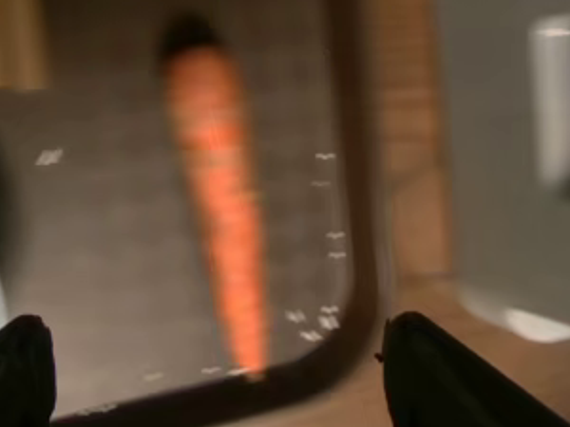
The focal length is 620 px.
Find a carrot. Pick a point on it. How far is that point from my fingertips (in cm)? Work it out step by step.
Where the fingertips would meet: pixel (207, 346), depth ≈ 9.5 cm
Carrot: pixel (202, 76), depth ≈ 21.7 cm
Ahead = object depth − fingertip depth = 21.7 − 9.5 = 12.2 cm
Right of the fingertips ≈ -0.3 cm
Down from the fingertips ≈ -5.2 cm
Distance = √(ahead² + right² + down²) = √(12.2² + (-0.3)² + (-5.2)²) = 13.3 cm
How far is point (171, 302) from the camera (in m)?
0.247
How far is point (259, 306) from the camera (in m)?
0.240
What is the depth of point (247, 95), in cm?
24.8
